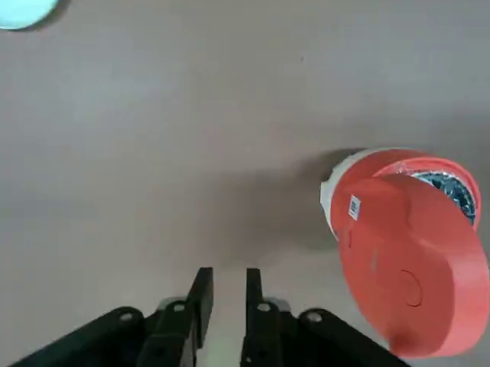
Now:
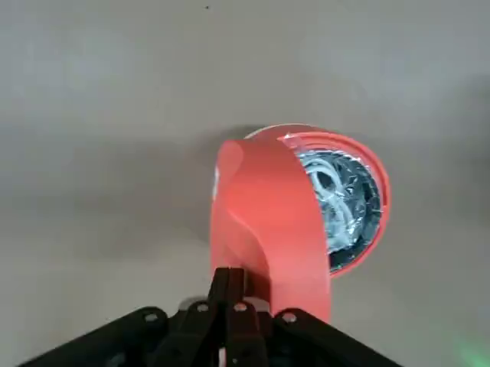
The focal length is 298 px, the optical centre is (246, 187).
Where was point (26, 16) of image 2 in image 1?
[168, 87]
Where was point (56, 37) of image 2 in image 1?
[188, 99]
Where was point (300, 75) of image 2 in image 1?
[381, 101]
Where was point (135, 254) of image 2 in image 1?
[252, 262]
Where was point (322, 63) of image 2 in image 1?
[400, 88]
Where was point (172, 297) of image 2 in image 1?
[282, 295]
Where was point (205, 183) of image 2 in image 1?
[307, 198]
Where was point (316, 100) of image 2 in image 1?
[396, 120]
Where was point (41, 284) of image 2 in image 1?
[180, 291]
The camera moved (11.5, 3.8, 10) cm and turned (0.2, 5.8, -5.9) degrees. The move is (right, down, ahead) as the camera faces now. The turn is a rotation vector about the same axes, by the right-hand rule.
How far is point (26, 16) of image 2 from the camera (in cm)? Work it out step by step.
Same point in image 1: (168, 87)
Lens distortion: small
With the camera's turn undone = (168, 87) rotated by (-0.2, -5.8, 5.9) degrees = (146, 76)
Parallax in x = 146 − 26 = 120 px
Pixels from centre = 146 − 246 = -100 px
Depth = (focal length × move right − pixels from centre × move ahead) / parallax = (298 × 11.5 − (-100) × 10) / 120 = (3427 − (-1000)) / 120 = 4427 / 120 = 36.9 cm
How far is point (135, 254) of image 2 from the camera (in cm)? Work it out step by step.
Same point in image 1: (252, 262)
Lens distortion: small
With the camera's turn undone = (252, 262) rotated by (-0.2, -5.8, 5.9) degrees = (214, 262)
Parallax in x = 214 − 135 = 79 px
Pixels from centre = 214 − 246 = -32 px
Depth = (focal length × move right − pixels from centre × move ahead) / parallax = (298 × 11.5 − (-32) × 10) / 79 = (3427 − (-320)) / 79 = 3747 / 79 = 47.4 cm
